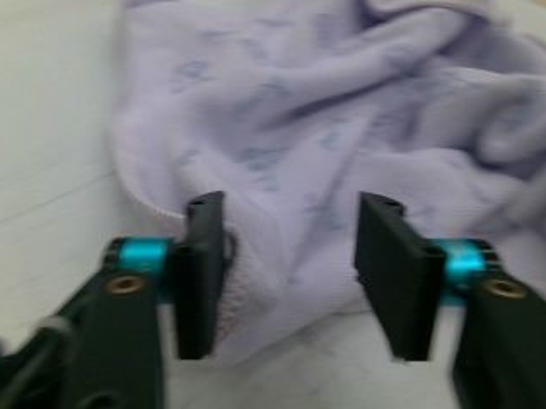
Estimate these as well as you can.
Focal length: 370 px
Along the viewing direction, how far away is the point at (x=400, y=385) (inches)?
I'd say 5.1 in.
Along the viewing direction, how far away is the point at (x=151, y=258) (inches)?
I'd say 3.0 in.
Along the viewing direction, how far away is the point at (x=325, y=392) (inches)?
I'd say 4.9 in.
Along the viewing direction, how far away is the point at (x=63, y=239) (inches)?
I'd say 5.8 in.
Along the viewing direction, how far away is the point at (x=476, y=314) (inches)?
I'd say 2.7 in.
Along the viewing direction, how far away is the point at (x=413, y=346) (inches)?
I'd say 3.0 in.
